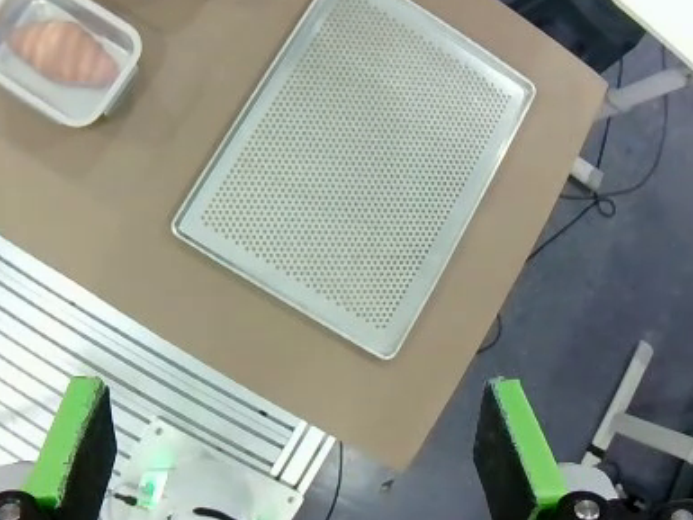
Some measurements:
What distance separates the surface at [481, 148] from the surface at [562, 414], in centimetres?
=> 124.5
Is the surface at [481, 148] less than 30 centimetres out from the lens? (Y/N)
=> N
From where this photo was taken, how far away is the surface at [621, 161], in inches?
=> 72.4
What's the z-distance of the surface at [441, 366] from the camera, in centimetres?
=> 80.4
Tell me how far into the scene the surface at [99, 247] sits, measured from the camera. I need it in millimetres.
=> 719
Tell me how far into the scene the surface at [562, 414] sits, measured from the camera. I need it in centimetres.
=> 180.5
